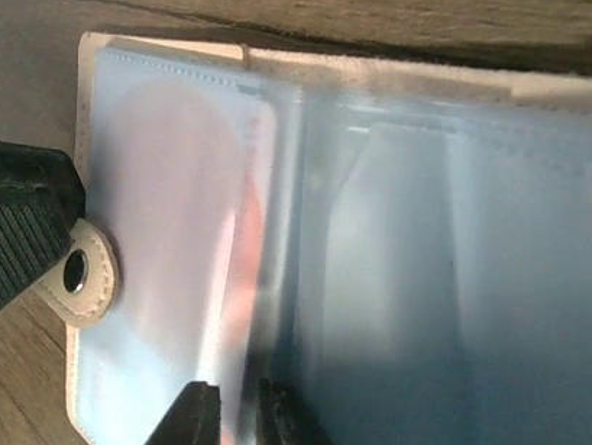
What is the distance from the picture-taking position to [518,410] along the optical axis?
6.9 centimetres

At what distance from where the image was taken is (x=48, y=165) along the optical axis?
120 mm

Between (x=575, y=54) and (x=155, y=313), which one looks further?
(x=155, y=313)

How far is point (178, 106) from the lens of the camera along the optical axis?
0.101 m

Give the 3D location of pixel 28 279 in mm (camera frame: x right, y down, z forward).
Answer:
(-55, 12, 111)

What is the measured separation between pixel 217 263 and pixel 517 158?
0.169 feet

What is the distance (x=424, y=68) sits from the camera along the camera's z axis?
75mm

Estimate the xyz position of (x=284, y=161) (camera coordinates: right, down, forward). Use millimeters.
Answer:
(-2, -9, 86)

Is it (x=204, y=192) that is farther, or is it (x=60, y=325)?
(x=60, y=325)

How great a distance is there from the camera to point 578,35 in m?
0.064

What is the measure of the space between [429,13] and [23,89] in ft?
0.410

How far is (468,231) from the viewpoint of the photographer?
2.75 inches

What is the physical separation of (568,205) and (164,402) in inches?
3.30

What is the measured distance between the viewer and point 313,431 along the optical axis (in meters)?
0.076

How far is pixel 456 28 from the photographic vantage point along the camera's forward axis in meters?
0.072

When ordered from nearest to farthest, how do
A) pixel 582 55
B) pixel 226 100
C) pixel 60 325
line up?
pixel 582 55
pixel 226 100
pixel 60 325

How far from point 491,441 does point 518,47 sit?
0.047 m
